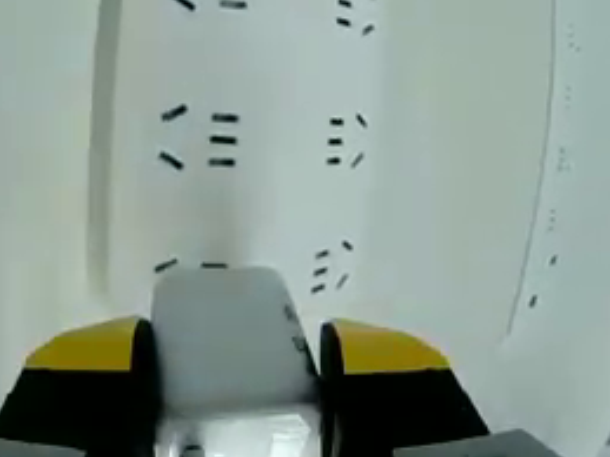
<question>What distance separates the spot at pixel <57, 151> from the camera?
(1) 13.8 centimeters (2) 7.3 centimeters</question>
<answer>(1)</answer>
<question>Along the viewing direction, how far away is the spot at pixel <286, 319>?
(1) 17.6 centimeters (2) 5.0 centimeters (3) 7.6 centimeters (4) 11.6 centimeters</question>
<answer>(4)</answer>
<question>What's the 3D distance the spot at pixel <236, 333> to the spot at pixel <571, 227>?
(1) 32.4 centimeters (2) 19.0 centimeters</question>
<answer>(1)</answer>
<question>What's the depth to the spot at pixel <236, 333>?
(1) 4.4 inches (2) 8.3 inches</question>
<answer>(1)</answer>
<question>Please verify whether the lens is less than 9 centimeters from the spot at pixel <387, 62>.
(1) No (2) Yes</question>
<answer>(1)</answer>
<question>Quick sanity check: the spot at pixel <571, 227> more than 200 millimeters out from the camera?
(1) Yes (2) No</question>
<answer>(1)</answer>
